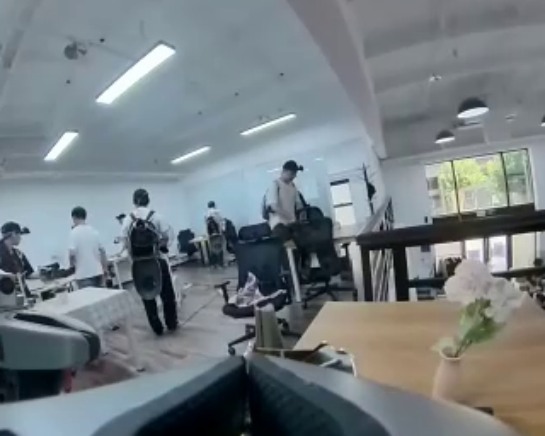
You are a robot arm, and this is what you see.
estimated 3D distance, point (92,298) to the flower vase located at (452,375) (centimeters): 225
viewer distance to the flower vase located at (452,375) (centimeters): 37
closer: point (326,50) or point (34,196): point (326,50)
